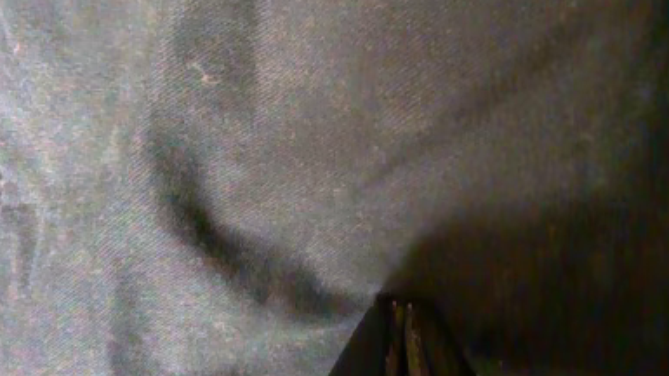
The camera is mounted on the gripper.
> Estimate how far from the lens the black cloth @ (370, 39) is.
Approximately 10.0 cm.
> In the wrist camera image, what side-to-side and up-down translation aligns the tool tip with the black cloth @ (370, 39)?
Left by 0.5 cm; up by 4.3 cm.
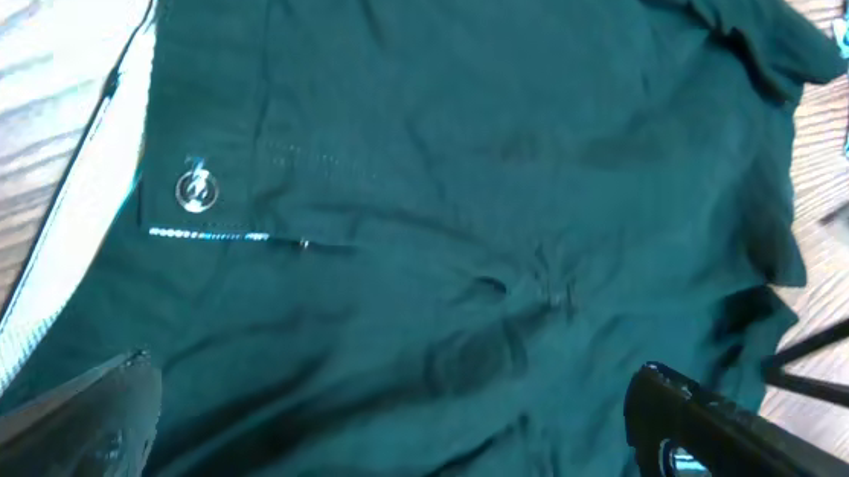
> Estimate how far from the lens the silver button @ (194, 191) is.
Approximately 20.0 cm.
